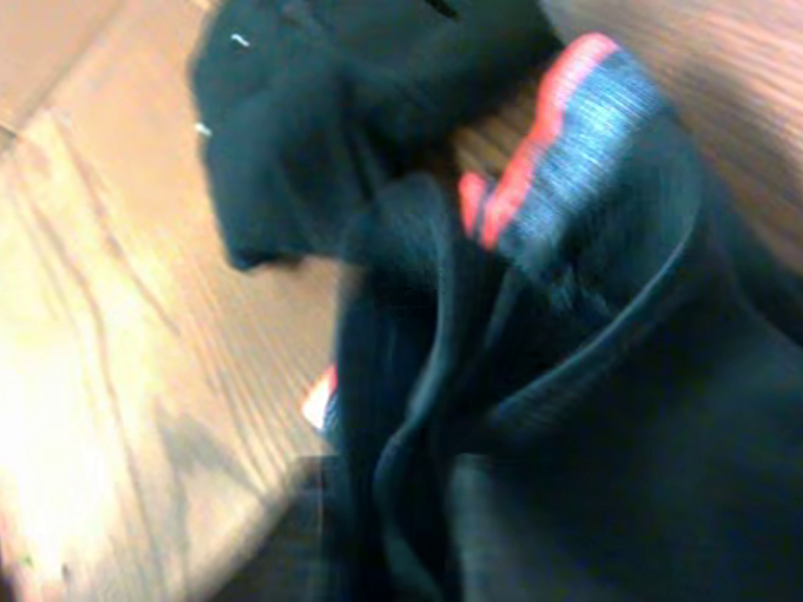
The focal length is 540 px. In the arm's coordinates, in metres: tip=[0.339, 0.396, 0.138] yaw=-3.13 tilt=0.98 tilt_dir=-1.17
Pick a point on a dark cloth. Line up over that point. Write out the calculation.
Dark cloth: at (631, 423)
Going straight down, the gripper lands at: (566, 531)
Offset right in the image ≈ 0.034 m
Offset up in the image ≈ 0.027 m
Image right, in the arm's axes = (cos(yaw), sin(yaw)) = (cos(-3.13), sin(-3.13)) = (-1.000, -0.012)
Image up, in the arm's axes = (-sin(yaw), cos(yaw)) = (0.012, -1.000)
Move = offset right × image right + offset up × image up = 0.034 × (-1.000, -0.012) + 0.027 × (0.012, -1.000) = (-0.034, -0.027) m
New position = tip + move = (0.339, 0.396) + (-0.034, -0.027) = (0.305, 0.369) m
Length of the move = √((-0.034)² + (-0.027)²) = 0.043 m
Already lined up (within 0.02 m)? 0.043 ≥ 0.02, so no
